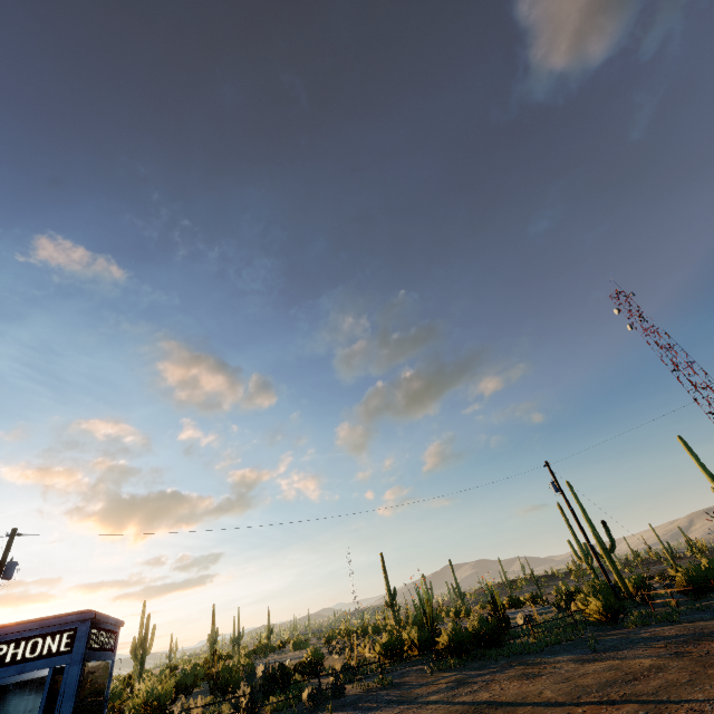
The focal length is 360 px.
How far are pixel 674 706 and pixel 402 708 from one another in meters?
7.48

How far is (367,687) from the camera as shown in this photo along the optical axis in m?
15.5

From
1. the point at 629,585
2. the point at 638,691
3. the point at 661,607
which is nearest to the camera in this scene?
the point at 638,691

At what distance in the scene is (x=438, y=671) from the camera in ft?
52.3

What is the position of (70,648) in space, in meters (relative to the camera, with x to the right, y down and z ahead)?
(-2.12, 2.16, 2.65)

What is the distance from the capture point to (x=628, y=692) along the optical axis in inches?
310

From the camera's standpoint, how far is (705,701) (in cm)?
650

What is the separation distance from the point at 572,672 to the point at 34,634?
14.4 meters

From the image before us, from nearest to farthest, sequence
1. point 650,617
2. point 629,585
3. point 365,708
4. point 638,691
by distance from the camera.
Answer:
point 638,691
point 365,708
point 650,617
point 629,585

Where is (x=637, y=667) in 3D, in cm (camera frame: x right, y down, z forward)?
(772, 855, 982)

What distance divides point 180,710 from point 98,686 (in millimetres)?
15309

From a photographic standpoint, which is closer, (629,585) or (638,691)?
(638,691)

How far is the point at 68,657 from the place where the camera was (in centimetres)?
261

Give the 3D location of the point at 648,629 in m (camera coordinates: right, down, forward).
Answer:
(12.22, 11.43, 14.95)

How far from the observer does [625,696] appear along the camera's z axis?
7688mm

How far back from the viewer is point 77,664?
260 cm

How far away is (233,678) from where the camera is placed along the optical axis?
856 inches

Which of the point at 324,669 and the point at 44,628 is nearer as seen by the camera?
the point at 44,628

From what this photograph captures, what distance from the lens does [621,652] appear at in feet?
39.2

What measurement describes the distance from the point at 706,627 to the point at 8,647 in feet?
66.1

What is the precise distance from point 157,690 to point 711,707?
2227 cm

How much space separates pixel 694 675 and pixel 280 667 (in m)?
16.6

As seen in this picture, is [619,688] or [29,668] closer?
[29,668]
